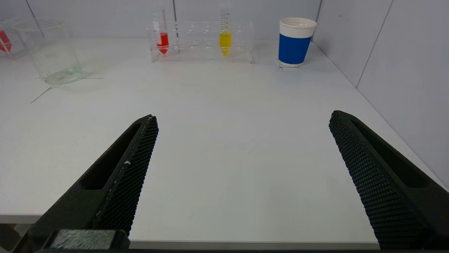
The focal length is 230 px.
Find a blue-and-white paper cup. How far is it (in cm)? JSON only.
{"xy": [296, 29], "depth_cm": 46.1}
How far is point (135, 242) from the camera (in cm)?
21.4
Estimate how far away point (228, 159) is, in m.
0.30
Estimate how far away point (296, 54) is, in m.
0.50
